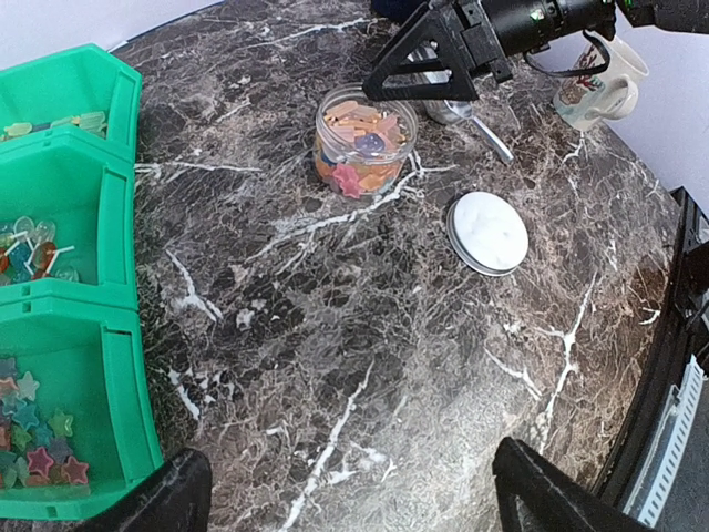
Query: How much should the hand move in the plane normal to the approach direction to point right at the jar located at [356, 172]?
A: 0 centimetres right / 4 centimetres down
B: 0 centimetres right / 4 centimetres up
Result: B
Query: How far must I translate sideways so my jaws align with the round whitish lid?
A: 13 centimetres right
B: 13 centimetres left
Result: A
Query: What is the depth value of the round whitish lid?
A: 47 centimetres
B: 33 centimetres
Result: B
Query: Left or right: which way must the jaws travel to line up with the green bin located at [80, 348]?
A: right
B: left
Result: B
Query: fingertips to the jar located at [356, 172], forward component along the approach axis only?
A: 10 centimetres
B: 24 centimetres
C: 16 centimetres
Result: B
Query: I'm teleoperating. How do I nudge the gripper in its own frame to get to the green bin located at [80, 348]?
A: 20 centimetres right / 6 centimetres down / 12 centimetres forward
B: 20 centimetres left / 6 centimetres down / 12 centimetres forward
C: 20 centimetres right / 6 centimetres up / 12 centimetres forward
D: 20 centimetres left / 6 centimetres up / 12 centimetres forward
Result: B
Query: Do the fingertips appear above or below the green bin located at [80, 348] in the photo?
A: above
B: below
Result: B
